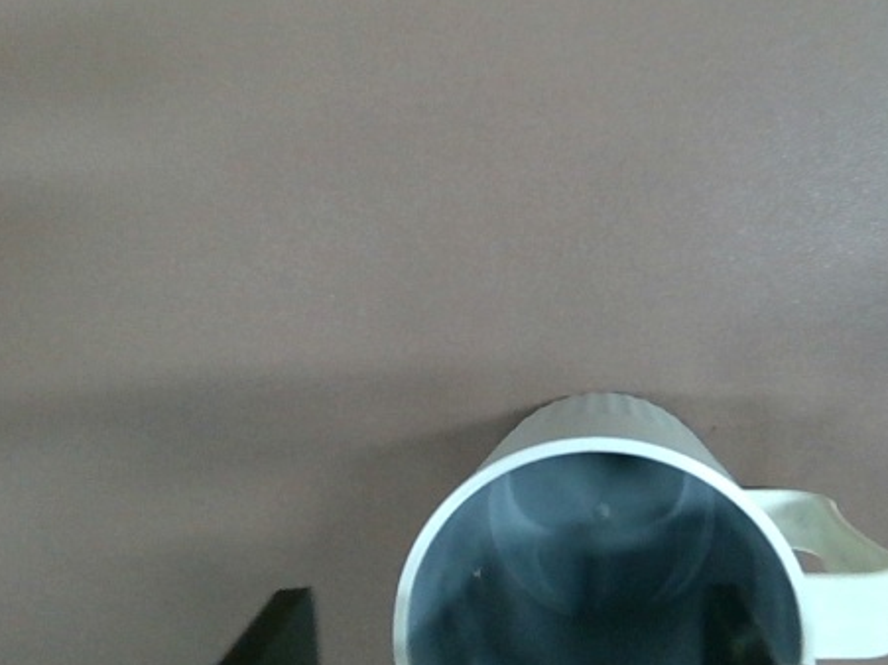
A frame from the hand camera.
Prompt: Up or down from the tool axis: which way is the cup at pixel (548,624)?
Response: Down.

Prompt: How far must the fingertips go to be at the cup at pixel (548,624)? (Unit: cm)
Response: Approx. 5.8 cm.

